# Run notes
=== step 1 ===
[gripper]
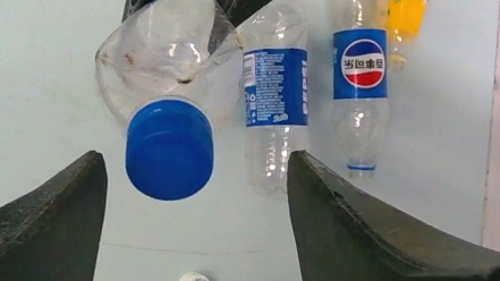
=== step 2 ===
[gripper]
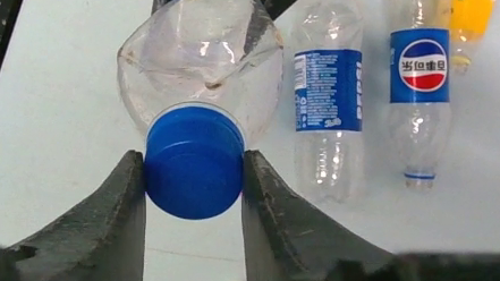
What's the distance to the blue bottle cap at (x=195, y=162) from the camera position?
12.9cm
